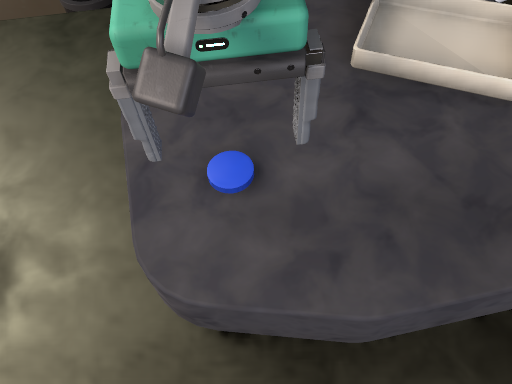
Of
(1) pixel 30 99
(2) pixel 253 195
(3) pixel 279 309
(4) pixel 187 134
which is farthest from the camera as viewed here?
(1) pixel 30 99

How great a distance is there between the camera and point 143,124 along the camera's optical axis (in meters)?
0.308

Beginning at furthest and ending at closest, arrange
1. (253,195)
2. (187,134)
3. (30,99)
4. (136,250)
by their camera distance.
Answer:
(30,99) → (187,134) → (253,195) → (136,250)

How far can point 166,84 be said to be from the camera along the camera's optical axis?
0.177 metres

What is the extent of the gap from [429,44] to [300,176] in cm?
23.6

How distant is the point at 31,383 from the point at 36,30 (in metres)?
0.527

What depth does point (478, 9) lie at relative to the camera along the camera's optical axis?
49.5 centimetres

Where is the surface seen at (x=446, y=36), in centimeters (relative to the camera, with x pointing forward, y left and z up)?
(49.0, -22.0, 18.0)

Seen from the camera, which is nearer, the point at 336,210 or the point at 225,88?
the point at 336,210

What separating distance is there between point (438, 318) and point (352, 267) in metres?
0.088

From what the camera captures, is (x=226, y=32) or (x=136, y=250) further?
(x=136, y=250)

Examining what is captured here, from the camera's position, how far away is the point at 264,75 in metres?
0.266

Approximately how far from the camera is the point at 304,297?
332mm

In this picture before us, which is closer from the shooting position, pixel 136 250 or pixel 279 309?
pixel 279 309

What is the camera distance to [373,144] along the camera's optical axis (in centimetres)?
41.3

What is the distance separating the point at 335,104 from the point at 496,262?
0.696 ft

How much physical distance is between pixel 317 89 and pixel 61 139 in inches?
14.55

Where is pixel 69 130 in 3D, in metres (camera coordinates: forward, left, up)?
(0.539, 0.237, 0.078)

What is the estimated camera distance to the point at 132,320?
0.400 metres

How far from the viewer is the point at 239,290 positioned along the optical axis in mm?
338

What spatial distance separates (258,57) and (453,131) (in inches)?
9.99

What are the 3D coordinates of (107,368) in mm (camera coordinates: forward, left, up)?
(377, 132, -157)

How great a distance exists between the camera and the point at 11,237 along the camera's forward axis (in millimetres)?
457
